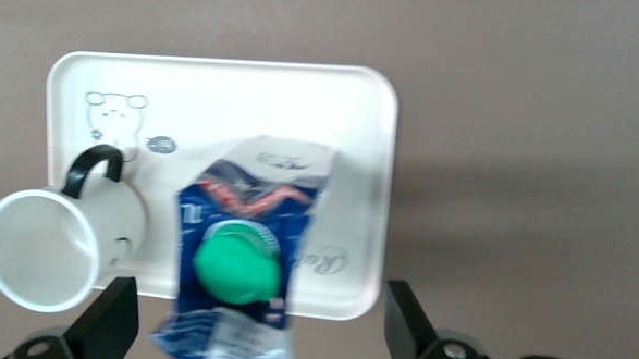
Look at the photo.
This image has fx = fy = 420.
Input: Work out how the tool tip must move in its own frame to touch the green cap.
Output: 0.013 m left, then 0.006 m up, then 0.011 m forward.
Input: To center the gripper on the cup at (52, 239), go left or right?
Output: Left.
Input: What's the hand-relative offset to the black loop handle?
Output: 0.143 m left, then 0.027 m up, then 0.179 m forward.
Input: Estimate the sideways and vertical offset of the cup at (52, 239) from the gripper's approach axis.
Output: 0.203 m left, then 0.056 m down.
